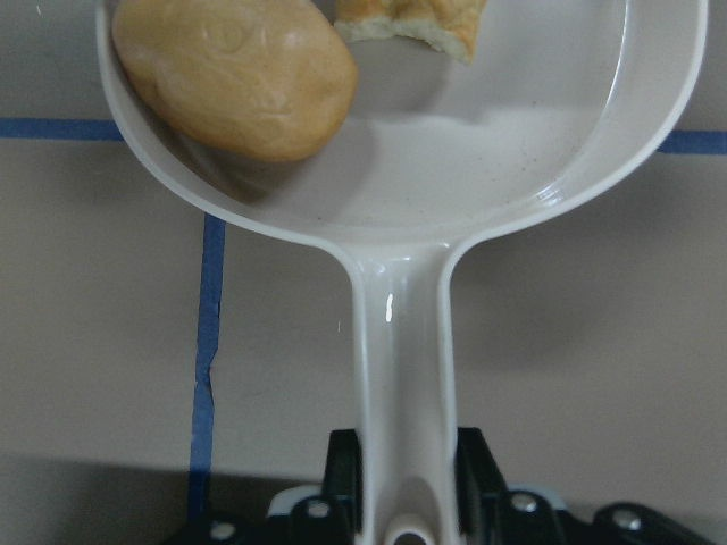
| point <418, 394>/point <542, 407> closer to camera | Point <418, 394> |
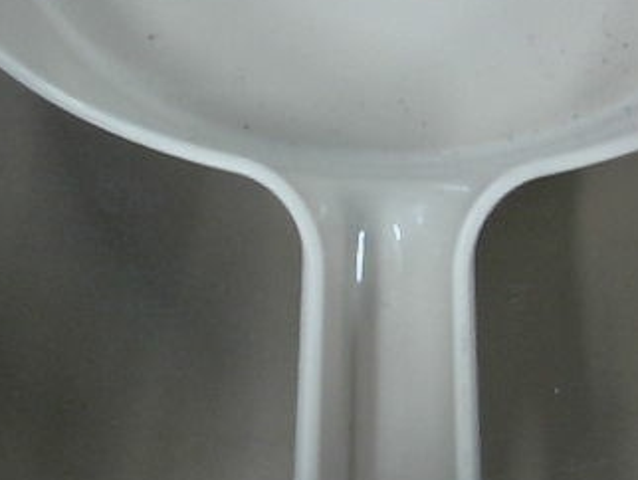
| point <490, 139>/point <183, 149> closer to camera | Point <183, 149> |
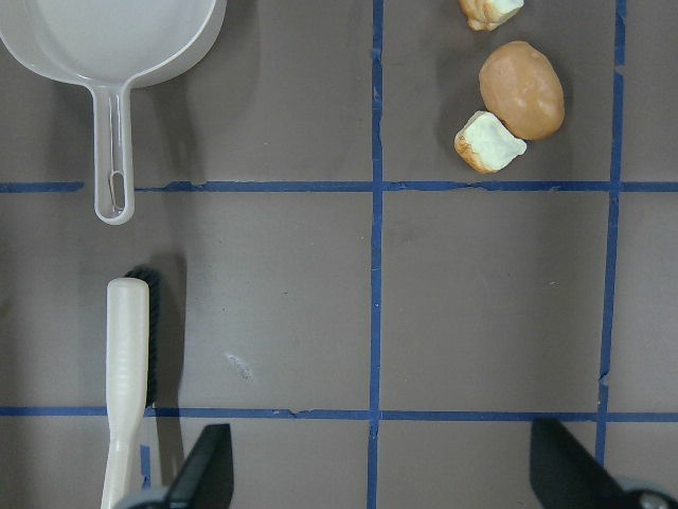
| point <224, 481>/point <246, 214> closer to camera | Point <224, 481> |
